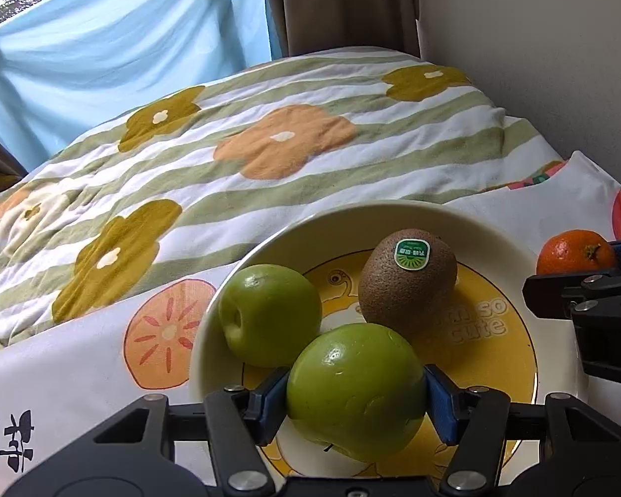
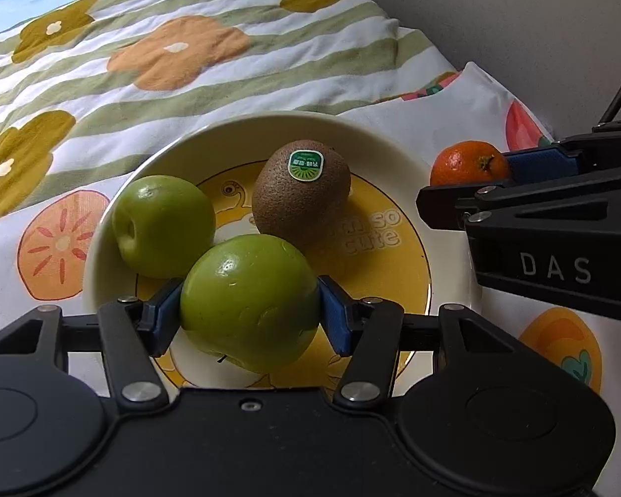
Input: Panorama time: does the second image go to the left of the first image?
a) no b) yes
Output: a)
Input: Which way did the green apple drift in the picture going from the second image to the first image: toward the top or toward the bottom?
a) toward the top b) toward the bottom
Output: b)
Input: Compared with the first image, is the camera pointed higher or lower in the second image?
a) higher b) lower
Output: b)
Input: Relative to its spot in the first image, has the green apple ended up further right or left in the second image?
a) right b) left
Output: b)
